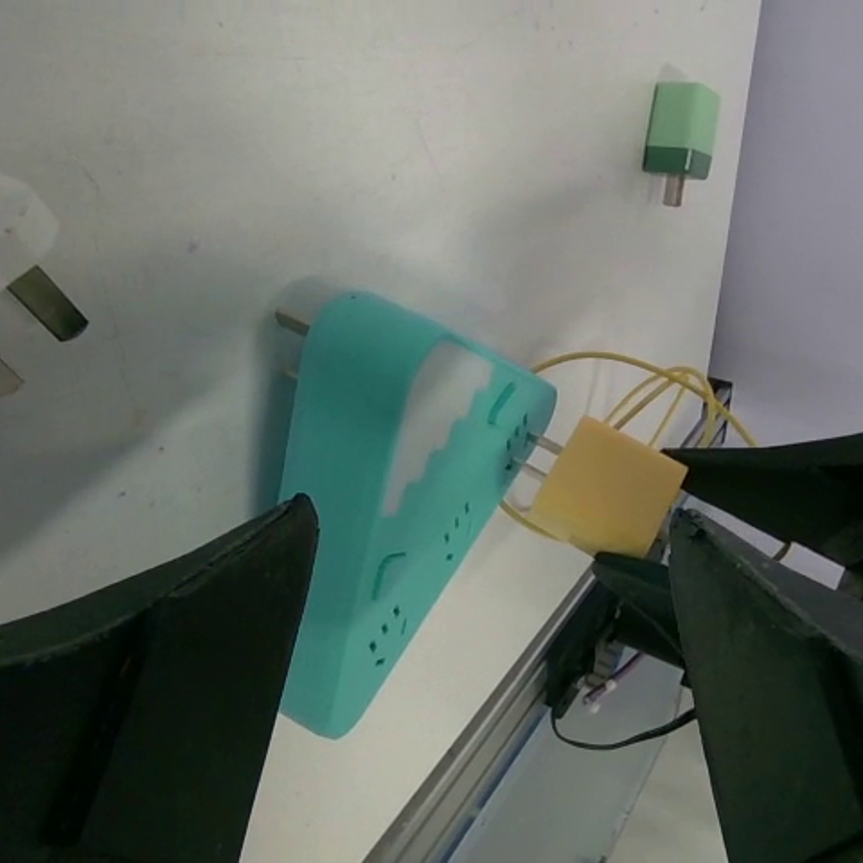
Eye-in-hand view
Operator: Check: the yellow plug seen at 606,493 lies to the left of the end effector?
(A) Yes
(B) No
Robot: (B)
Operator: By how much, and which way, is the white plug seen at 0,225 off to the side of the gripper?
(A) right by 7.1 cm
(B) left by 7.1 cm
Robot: (B)
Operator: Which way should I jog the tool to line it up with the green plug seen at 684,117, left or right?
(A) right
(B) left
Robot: (A)
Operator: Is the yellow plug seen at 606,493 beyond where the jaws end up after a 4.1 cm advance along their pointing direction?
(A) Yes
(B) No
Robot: (A)
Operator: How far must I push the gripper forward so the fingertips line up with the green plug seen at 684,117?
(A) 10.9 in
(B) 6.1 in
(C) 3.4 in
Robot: (A)
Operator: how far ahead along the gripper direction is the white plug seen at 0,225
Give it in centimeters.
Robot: 0.7 cm
